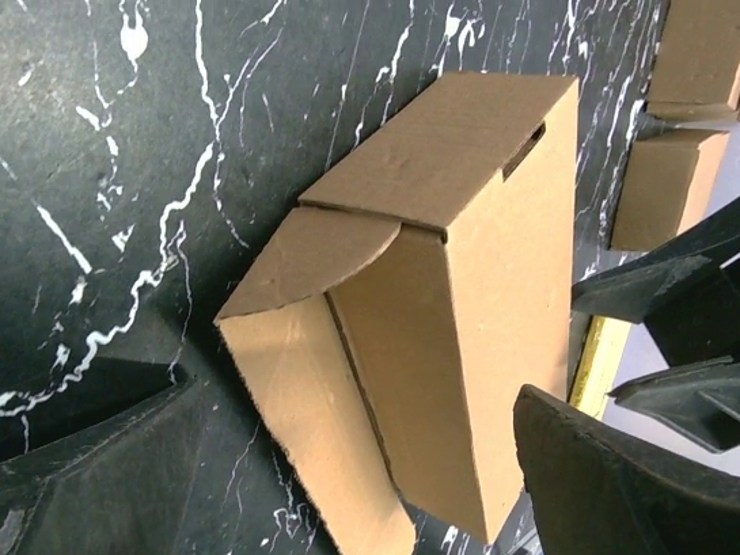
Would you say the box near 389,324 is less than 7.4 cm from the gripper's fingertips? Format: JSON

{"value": true}

